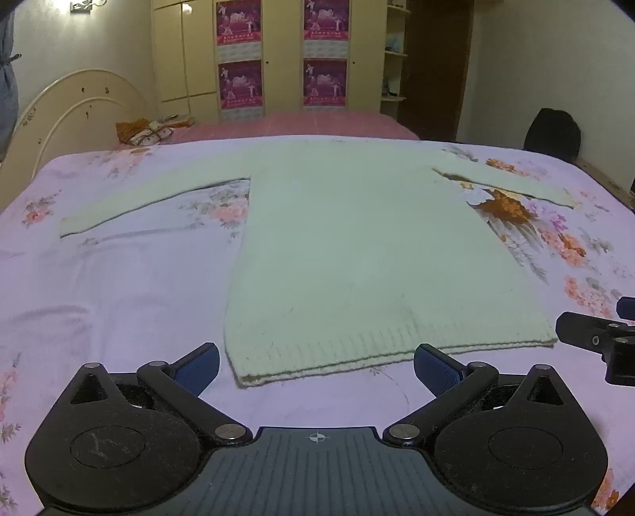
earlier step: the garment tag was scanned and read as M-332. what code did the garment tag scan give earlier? the tag scan gave M-332.
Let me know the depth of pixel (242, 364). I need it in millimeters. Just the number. 238
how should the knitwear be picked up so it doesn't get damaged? gently, without stretching the knit
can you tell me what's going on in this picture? a pale green knitted sweater is laid out flat on a bed with a floral sheet, with black gripper parts in the foreground and cupboards behind.
